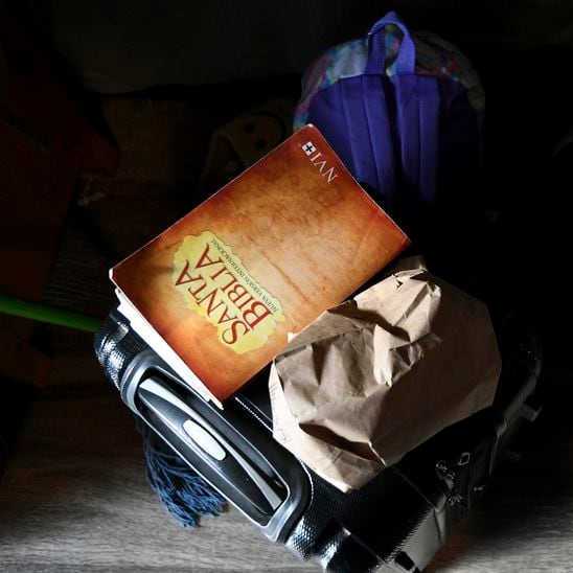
Q: Check the length of the santa biblia book at (x=254, y=266). (Unit: centimetres) Digits only.
A: 22.0
Q: narrower than 5 cm, the santa biblia book at (x=254, y=266)?
A: no
